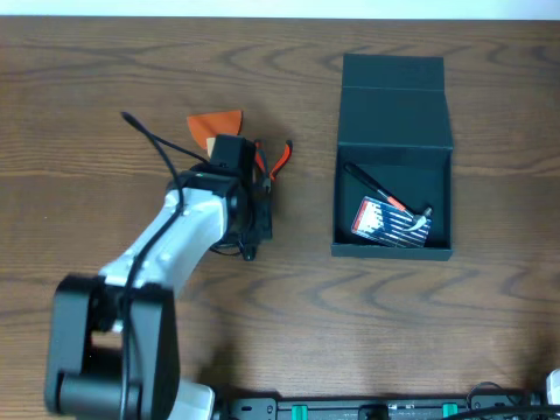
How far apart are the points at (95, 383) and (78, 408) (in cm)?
2.8
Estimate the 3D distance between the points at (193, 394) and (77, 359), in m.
0.217
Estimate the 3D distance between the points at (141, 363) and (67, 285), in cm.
9.0
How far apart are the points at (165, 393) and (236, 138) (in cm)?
34.9
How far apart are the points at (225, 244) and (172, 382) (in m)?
0.337
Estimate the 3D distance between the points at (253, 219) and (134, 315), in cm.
36.3
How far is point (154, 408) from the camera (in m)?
0.447
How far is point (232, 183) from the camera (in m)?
0.636
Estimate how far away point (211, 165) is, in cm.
69.7
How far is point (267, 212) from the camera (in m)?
0.810
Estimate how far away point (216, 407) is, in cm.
69.6
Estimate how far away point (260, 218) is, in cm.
80.8
